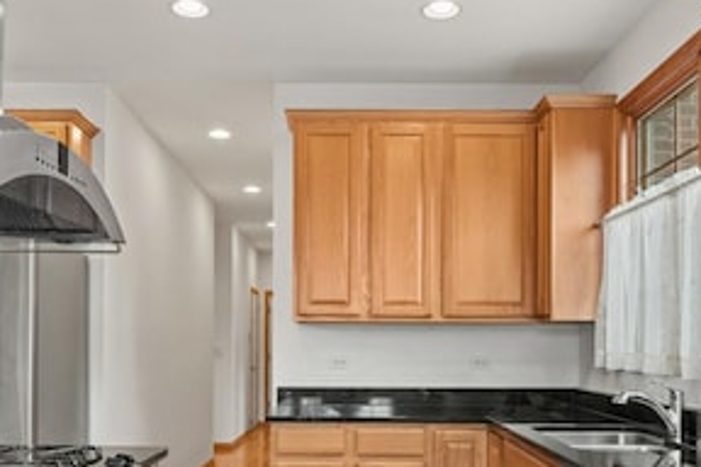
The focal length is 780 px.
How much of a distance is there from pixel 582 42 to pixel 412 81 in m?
0.98

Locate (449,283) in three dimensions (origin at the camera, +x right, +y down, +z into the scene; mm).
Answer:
(528, 278, 4200)

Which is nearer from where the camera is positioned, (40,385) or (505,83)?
(40,385)

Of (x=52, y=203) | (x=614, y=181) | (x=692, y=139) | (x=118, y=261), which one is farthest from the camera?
(x=118, y=261)

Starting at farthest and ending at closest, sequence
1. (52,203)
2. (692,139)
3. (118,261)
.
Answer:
(118,261) > (692,139) > (52,203)

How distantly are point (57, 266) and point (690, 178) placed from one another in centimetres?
284

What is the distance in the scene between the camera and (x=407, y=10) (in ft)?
12.0

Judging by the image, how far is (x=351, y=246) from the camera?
167 inches

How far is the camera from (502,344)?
14.8ft

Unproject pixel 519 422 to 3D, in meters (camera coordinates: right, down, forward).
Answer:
(0.83, 0.93, 3.76)

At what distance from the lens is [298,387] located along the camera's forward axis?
4.45 metres

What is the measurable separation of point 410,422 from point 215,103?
8.01 ft

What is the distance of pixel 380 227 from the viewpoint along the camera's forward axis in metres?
4.23

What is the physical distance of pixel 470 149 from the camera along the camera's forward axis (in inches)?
169

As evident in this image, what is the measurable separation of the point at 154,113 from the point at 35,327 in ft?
7.15

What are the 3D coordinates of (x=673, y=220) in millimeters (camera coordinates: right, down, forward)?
(1244, -42, 3061)

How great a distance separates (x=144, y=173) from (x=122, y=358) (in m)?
1.38

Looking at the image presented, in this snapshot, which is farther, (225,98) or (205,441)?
(205,441)

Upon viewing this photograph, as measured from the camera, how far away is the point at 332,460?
3.91 metres

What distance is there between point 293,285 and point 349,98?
3.76 ft

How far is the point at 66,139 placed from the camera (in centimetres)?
432

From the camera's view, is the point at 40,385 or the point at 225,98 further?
the point at 225,98

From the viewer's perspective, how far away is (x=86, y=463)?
83.6 inches
